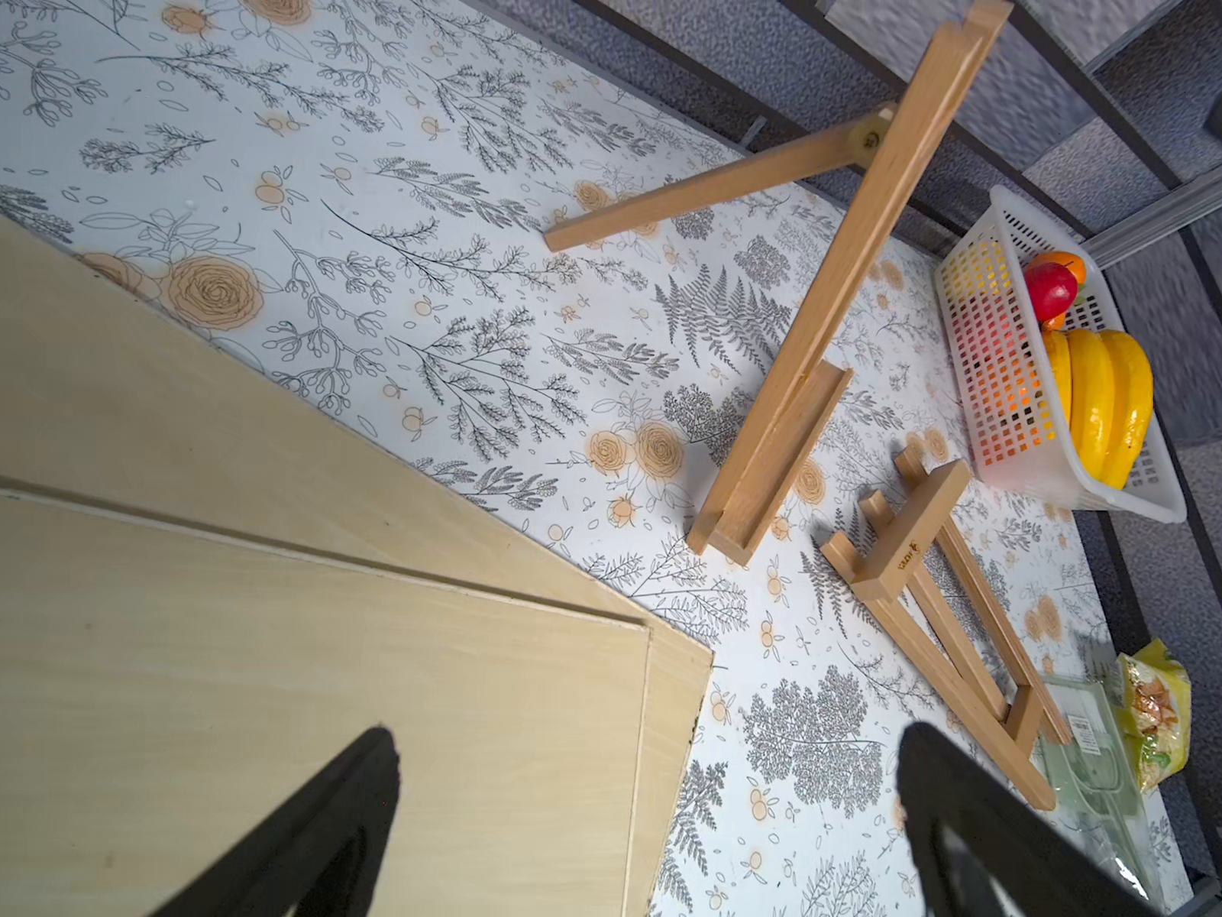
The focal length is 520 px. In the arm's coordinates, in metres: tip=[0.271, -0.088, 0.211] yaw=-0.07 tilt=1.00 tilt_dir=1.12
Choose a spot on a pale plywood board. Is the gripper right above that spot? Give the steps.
Pale plywood board: at (61, 390)
Spot straight below the gripper: (444, 721)
Error right in the image ≈ -0.169 m
Error up in the image ≈ 0.117 m
Image right, in the arm's axes = (cos(yaw), sin(yaw)) = (cos(-0.07), sin(-0.07)) = (0.998, -0.070)
Image up, in the arm's axes = (-sin(yaw), cos(yaw)) = (0.070, 0.998)
Move = error right · image right + error up · image up = -0.169 · (0.998, -0.070) + 0.117 · (0.070, 0.998) = (-0.160, 0.129) m
New position = tip + move = (0.271, -0.088) + (-0.160, 0.129) = (0.111, 0.041) m
Distance to move = √((-0.160)² + 0.129²) = 0.206 m
Lined up (within 0.02 m)? 0.206 ≥ 0.02, so no
